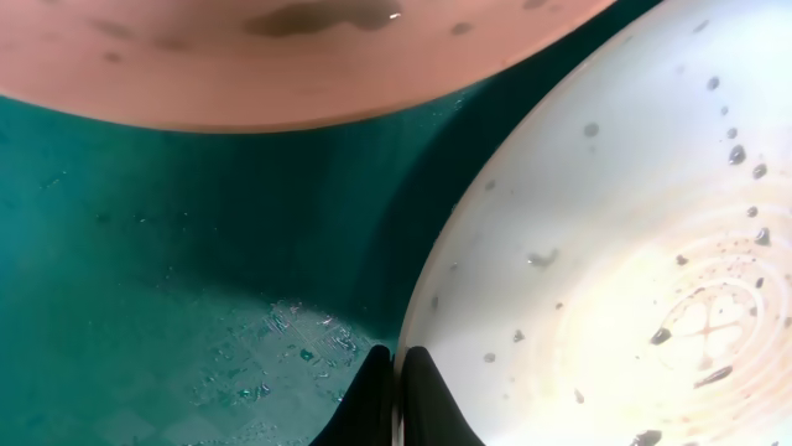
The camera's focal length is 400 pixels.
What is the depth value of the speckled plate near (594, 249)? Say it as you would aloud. four inches
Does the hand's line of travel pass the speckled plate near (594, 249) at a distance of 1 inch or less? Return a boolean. false
